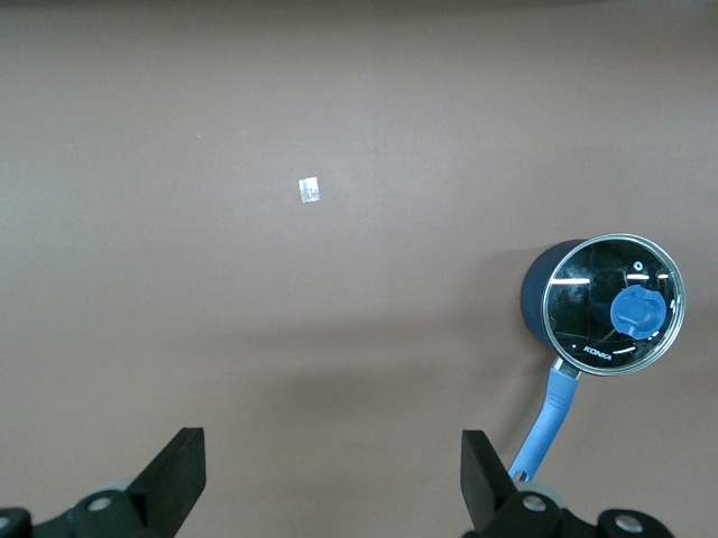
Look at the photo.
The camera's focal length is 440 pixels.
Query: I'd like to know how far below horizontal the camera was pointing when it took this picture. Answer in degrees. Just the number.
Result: 86
